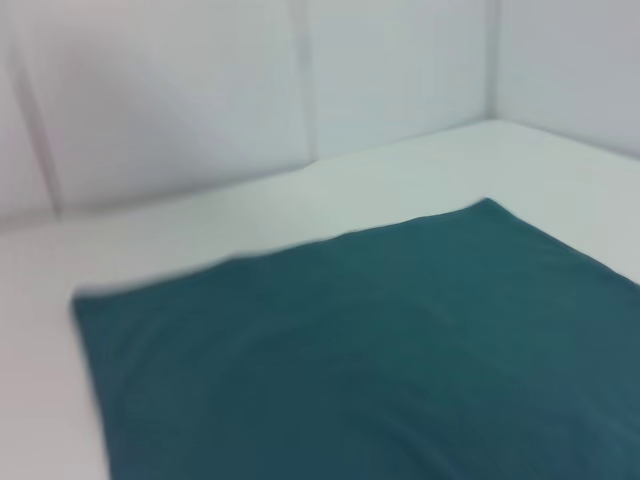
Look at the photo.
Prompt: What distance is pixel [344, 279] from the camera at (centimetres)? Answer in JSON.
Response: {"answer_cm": 64.7}

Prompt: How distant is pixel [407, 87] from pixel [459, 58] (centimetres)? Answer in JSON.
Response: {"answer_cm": 11.1}

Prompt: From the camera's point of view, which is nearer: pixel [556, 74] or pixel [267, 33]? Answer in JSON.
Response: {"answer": "pixel [267, 33]"}

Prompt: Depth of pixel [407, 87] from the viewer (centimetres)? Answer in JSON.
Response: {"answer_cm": 100.5}

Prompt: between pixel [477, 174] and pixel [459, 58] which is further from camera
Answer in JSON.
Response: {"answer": "pixel [459, 58]"}

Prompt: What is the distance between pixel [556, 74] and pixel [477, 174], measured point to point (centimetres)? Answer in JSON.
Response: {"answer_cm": 24.8}

